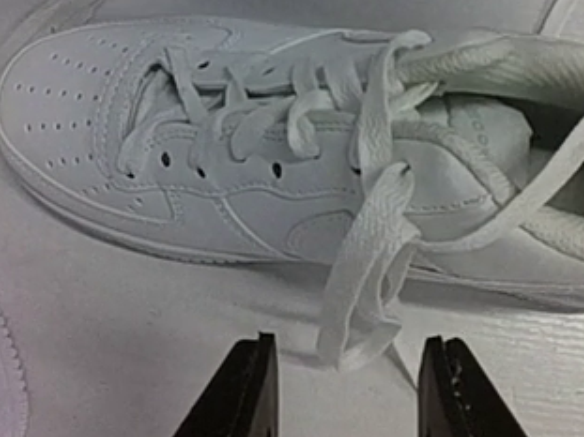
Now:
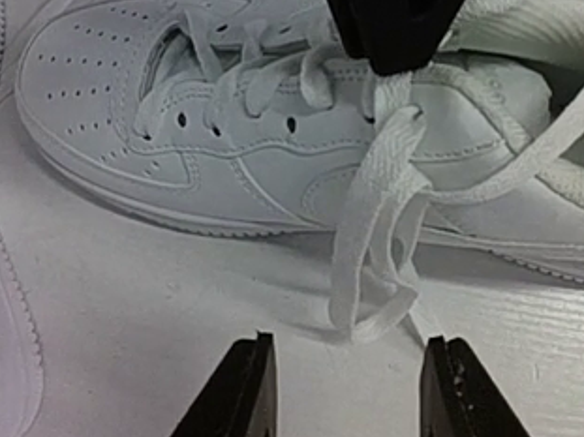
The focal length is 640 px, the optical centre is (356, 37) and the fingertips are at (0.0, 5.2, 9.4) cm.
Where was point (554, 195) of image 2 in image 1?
[538, 243]
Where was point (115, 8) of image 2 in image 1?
[94, 37]
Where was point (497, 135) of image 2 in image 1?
[483, 191]
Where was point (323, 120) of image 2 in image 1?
[309, 168]
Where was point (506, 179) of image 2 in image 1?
[492, 229]
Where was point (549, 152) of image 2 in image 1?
[533, 203]
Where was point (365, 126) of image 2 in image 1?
[351, 176]
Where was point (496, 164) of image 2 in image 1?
[482, 216]
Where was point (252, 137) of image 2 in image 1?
[237, 180]
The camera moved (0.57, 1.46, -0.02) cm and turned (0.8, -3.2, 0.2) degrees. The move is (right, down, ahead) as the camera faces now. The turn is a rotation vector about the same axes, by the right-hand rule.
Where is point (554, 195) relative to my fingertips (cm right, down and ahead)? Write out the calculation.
Match in image 1: (538, 243)
Lens distortion: noticeable, but triangulation still works here
Corrected for the turn = (538, 243) rotated by (-0.8, 3.2, -0.2) degrees = (579, 256)
Parallax in y = 256 - 195 = 61 px
Pixels from centre = 256 - 37 = 219 px
Depth = (focal length * move down - pixels from centre * move ahead) / parallax = (640 * 1.46 - 219 * (-0.02)) / 61 = (934.4 - (-4.38)) / 61 = 938.78 / 61 = 15.4 cm
Right of the camera ~ 5.0 cm
Down from the camera ~ 4.0 cm
Offset = (right, down, depth) - fingertips = (5.0, 4.0, 15.4) - (0.0, 5.2, 9.4) = (5.0, -1.2, 6.0) cm
Is that point where the fingertips would close? no
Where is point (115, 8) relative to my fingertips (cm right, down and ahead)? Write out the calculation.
Match in image 1: (94, 37)
Lens distortion: noticeable, but triangulation still works here
Corrected for the turn = (94, 37) rotated by (-0.8, 3.2, -0.2) degrees = (135, 47)
Parallax in y = 47 - 8 = 39 px
Pixels from centre = 47 - 37 = 10 px
Depth = (focal length * move down - pixels from centre * move ahead) / parallax = (640 * 1.46 - 10 * (-0.02)) / 39 = (934.4 - (-0.2)) / 39 = 934.6 / 39 = 24.0 cm
Right of the camera ~ -9.4 cm
Down from the camera ~ -1.1 cm
Offset = (right, down, depth) - fingertips = (-9.4, -1.1, 24.0) - (0.0, 5.2, 9.4) = (-9.4, -6.3, 14.6) cm
Is that point where the fingertips would close? no
